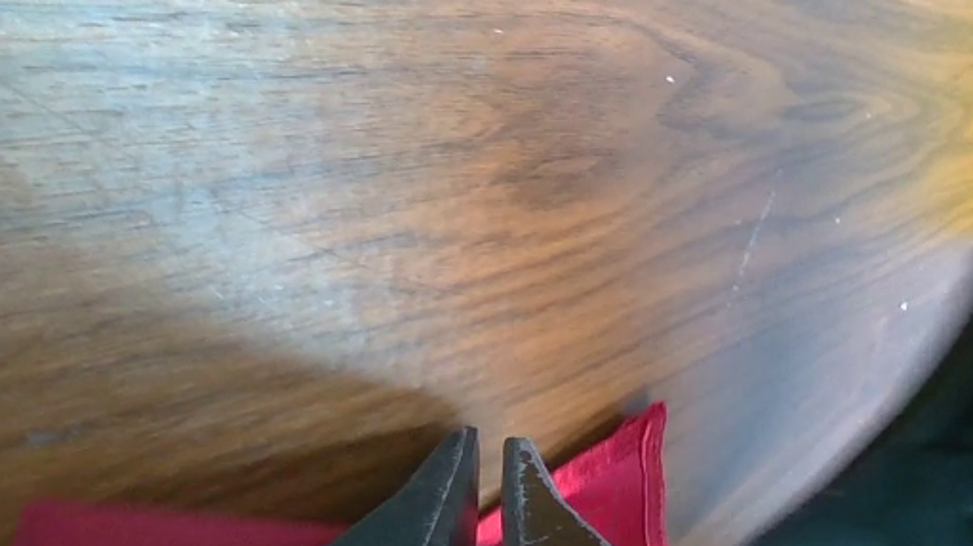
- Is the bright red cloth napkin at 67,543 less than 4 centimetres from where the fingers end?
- No.
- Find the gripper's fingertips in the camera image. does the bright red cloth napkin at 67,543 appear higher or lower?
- Lower.
